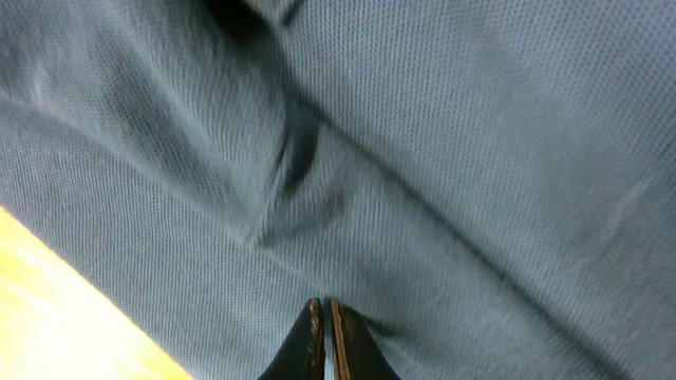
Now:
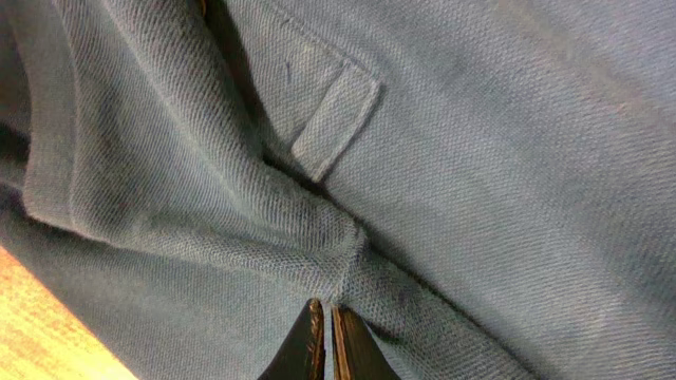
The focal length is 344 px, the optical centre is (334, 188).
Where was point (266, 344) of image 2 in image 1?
[225, 236]
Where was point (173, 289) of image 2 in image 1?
[113, 172]
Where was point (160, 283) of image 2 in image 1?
[96, 164]
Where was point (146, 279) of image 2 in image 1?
[79, 159]
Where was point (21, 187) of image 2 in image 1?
out of view
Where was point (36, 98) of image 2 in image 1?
out of view
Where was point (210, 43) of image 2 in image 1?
out of view
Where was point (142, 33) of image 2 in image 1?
out of view
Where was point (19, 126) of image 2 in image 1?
out of view
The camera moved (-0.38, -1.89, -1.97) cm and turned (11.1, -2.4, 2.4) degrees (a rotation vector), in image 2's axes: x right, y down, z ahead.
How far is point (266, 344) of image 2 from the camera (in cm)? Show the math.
In image 1: (225, 236)
Lens distortion: small
Without the rotation = (225, 236) rotated by (-11.1, 2.4, -2.4) degrees = (239, 310)
Shift in y = 310 - 344 = -34 px
Pixels from centre = 310 - 188 = 122 px
Depth = (focal length × move down - pixels from centre × move ahead) / shift = (344 × (-1.89) - 122 × (-1.97)) / (-34) = (-650.16 - (-240.34)) / (-34) = -409.82 / (-34) = 12.1 cm
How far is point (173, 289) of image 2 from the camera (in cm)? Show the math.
In image 1: (113, 172)
Lens distortion: small
Without the rotation = (113, 172) rotated by (-11.1, 2.4, -2.4) degrees = (131, 247)
Shift in x = 131 - 173 = -42 px
Pixels from centre = 131 - 334 = -203 px
Depth = (focal length × move right - pixels from centre × move ahead) / shift = (344 × (-0.38) - (-203) × (-1.97)) / (-42) = (-130.72 - 399.91) / (-42) = -530.63 / (-42) = 12.6 cm
